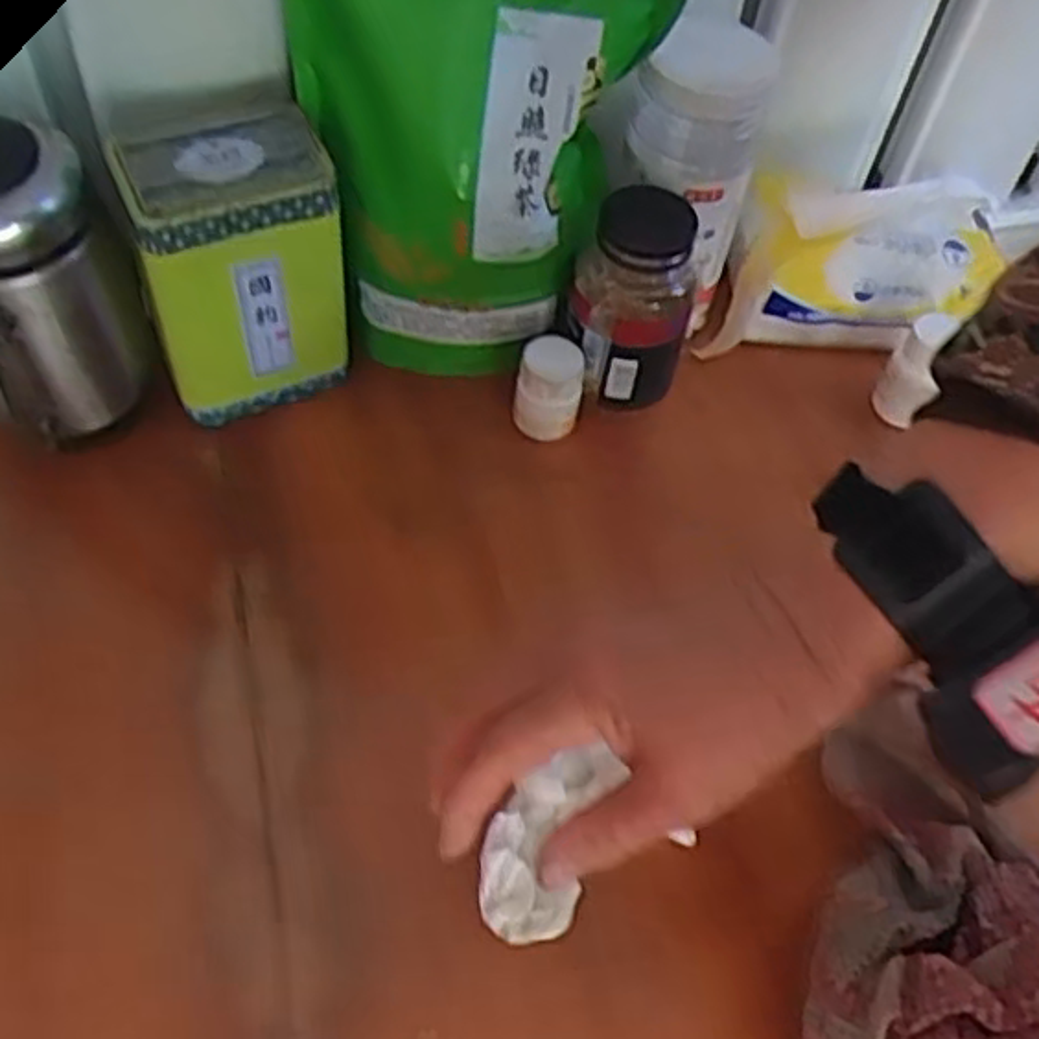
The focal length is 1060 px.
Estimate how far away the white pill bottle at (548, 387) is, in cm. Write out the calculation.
Opposite edges: (556, 334), (540, 441)
True span ~ 5.7 cm
Span in the image = sqrt((556 - 540)**2 + (441 - 334)**2) = 108 px
Depth = focal length * true span / span in the image = 1060 * 5.7 / 108 = 55.9 cm
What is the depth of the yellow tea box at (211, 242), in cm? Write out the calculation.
Opposite edges: (205, 115), (289, 400)
True span ~ 14.6 cm
Span in the image = sqrt((289 - 205)**2 + (400 - 115)**2) = 297 px
Depth = focal length * true span / span in the image = 1060 * 14.6 / 297 = 52.1 cm
